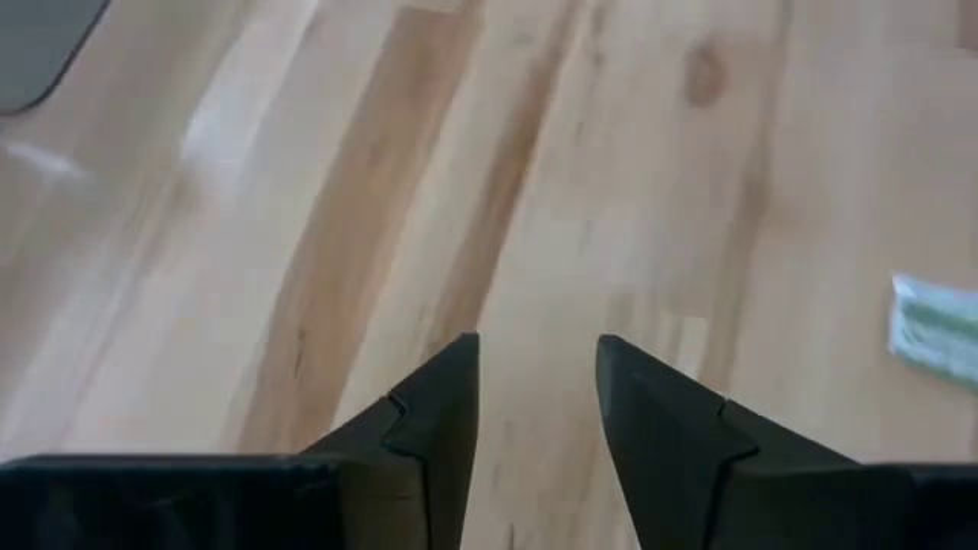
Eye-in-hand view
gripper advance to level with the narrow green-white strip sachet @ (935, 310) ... 7.4 cm
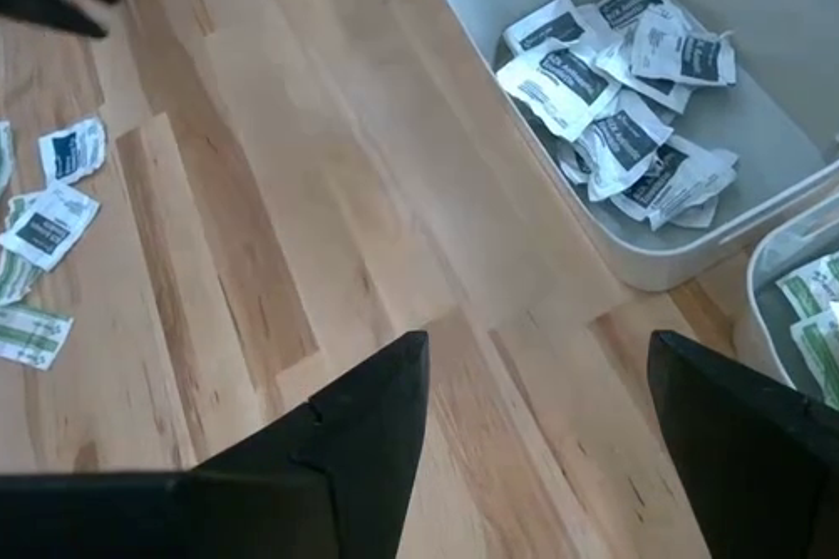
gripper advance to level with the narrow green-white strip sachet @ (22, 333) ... 21.5 cm
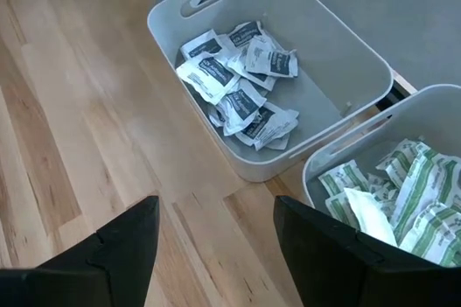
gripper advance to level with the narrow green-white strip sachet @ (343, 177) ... 12.1 cm
